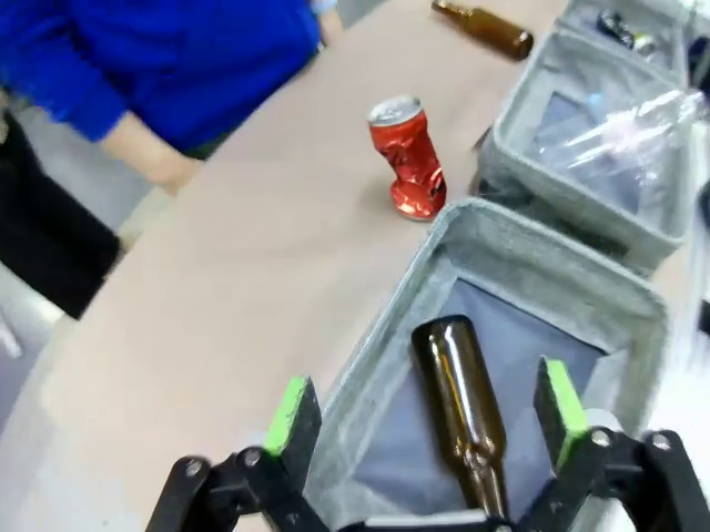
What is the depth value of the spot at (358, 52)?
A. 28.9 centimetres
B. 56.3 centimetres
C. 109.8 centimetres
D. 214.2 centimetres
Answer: B
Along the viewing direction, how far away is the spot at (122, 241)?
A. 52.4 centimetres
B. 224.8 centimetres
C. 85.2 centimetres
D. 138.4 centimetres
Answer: D
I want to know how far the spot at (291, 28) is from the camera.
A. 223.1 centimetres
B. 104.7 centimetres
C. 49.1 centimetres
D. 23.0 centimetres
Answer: C
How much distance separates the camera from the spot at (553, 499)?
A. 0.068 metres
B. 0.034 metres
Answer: A
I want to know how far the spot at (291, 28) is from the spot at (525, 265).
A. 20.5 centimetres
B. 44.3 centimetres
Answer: B
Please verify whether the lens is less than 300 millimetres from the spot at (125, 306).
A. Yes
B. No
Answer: B
